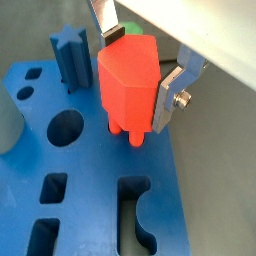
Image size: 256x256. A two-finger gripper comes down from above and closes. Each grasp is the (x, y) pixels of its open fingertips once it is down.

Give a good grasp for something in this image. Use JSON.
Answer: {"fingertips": [[49, 72], [99, 56]]}

